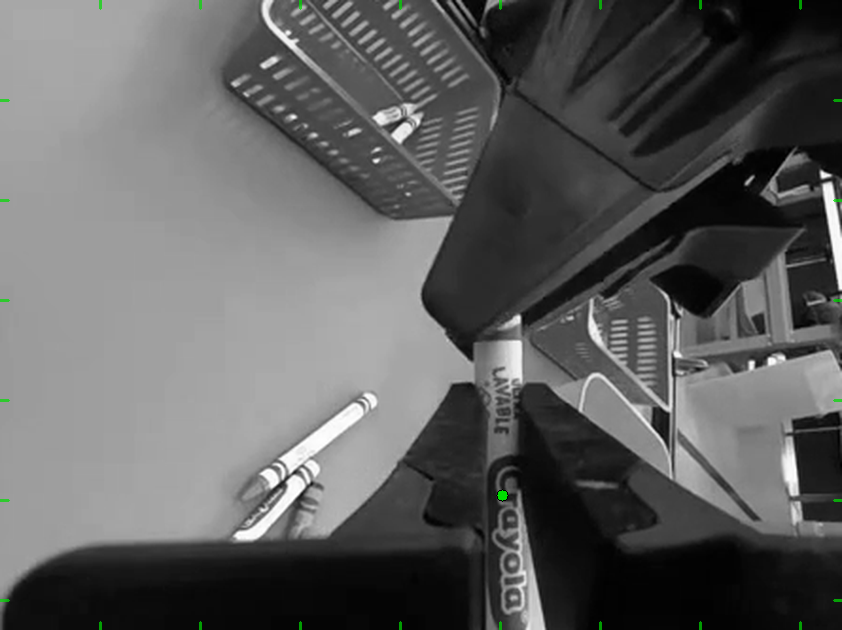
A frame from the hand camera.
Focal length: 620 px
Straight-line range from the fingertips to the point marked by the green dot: 0.016 m.
